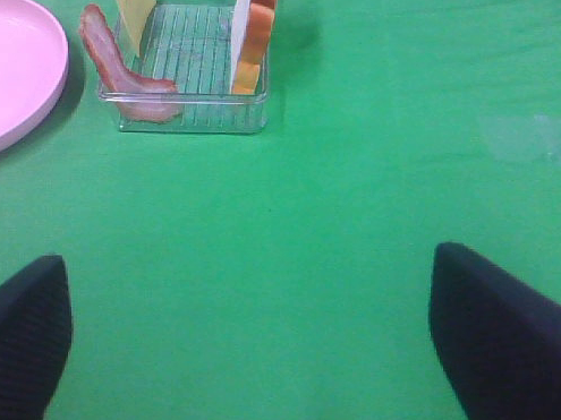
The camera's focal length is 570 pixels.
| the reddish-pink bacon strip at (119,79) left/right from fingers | 0.091 metres to the left |
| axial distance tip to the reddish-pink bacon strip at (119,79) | 0.335 metres |
